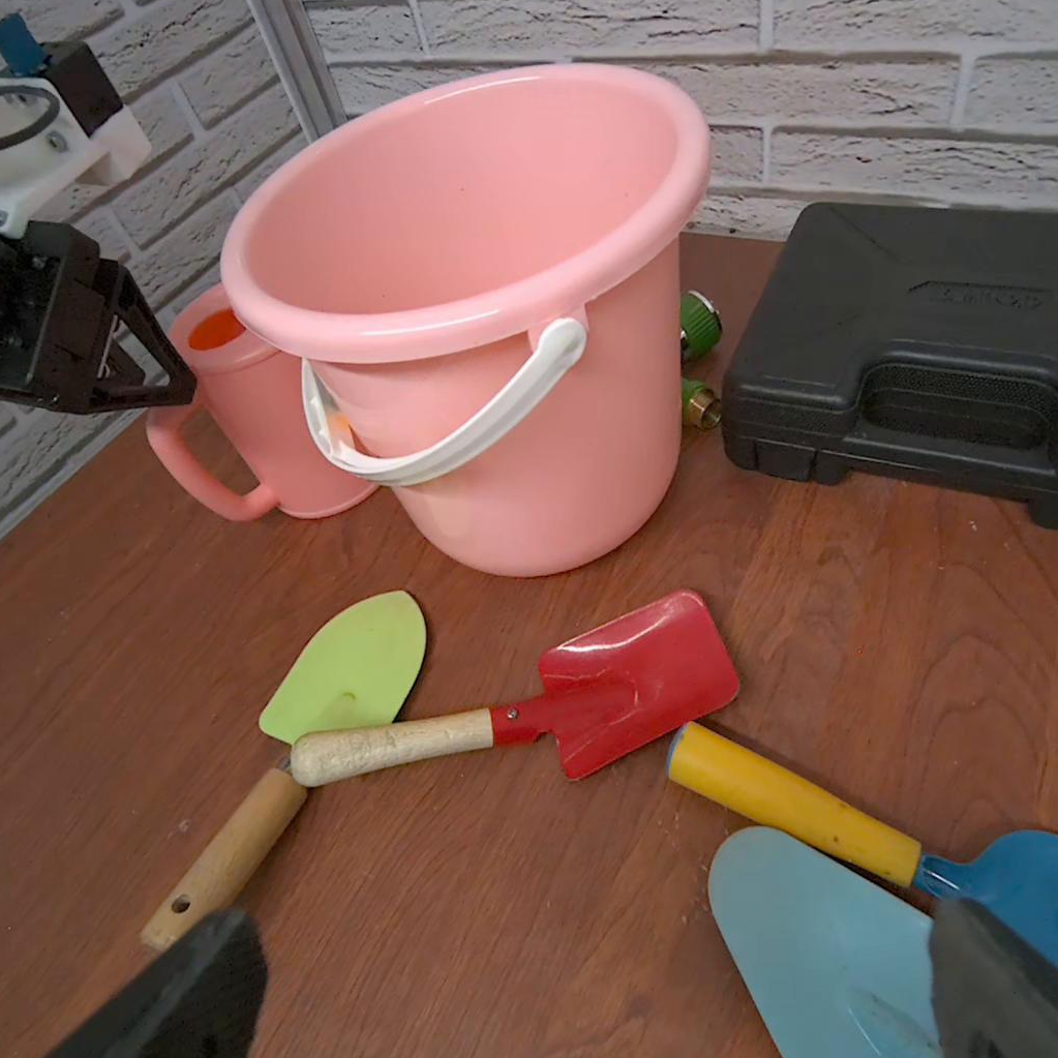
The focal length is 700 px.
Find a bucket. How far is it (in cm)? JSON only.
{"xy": [455, 253], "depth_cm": 41.0}
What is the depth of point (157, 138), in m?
0.62
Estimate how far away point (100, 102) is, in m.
0.31
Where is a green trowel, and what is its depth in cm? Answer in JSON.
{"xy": [344, 688], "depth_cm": 38.1}
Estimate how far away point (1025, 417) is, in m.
0.35
